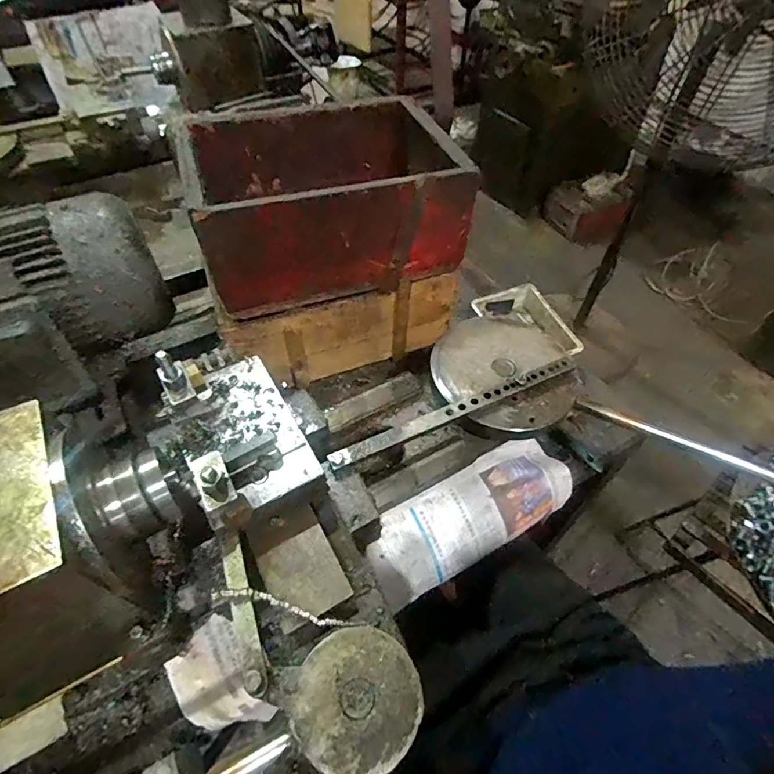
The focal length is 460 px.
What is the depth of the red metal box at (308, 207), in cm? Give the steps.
Endpoints: (182, 188), (479, 188)
Real size ≈ 41.6 cm
Size in the image = 479 − 182 = 297 px
Distance from the camera = focal length × real size ÷ size in the image = 460 × 41.6 ÷ 297 = 64.4 cm
